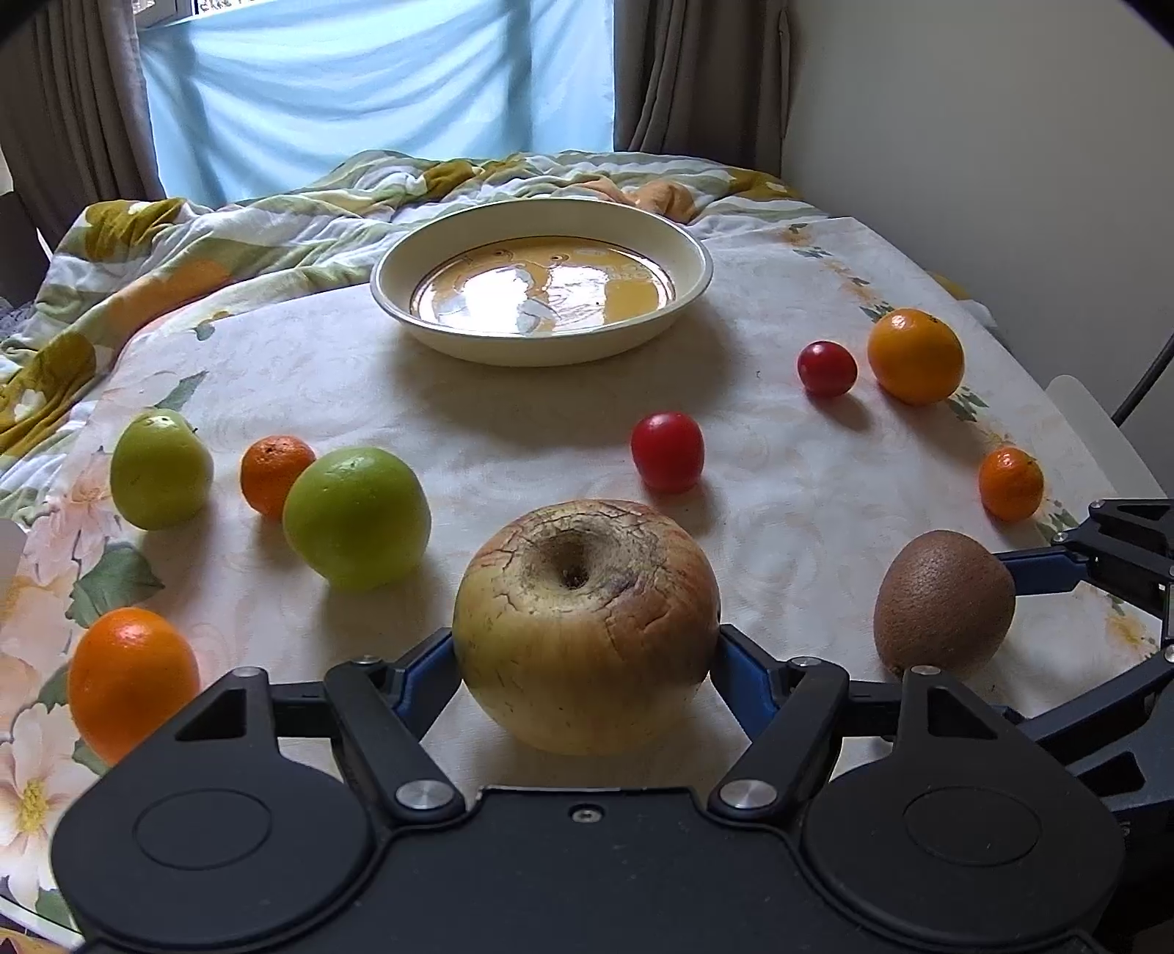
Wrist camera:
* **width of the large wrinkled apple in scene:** 6.3 cm
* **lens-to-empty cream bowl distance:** 31.5 cm
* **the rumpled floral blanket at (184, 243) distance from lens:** 64.1 cm
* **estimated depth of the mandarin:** 19.9 cm
